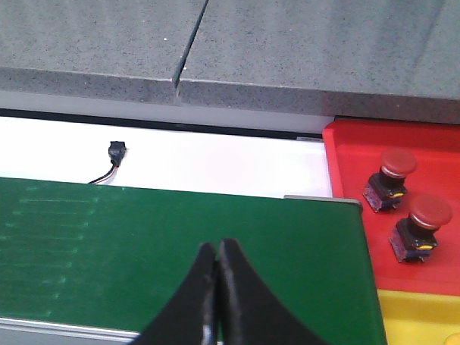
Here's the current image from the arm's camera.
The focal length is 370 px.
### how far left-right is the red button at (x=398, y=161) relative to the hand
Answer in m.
0.194 metres to the right

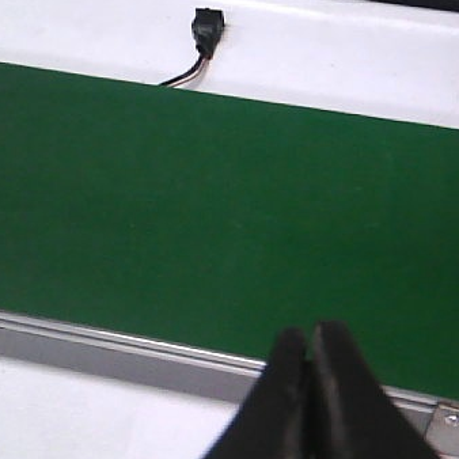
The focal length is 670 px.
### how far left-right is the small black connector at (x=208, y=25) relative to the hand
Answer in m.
0.078 metres to the left

